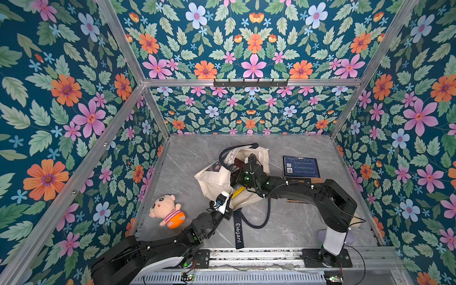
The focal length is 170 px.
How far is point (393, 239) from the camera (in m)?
0.79
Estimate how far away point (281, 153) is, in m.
1.13
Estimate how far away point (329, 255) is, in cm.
65.5
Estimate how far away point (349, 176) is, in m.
1.08
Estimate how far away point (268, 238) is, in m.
0.81
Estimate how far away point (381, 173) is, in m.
0.86
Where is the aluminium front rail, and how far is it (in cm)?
(365, 265), 69.6 cm
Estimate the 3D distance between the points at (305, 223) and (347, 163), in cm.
53.2
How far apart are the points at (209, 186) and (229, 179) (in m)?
0.20
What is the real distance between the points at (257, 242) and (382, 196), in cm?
65.4
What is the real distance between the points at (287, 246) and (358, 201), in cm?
50.8
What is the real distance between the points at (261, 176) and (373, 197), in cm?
66.4
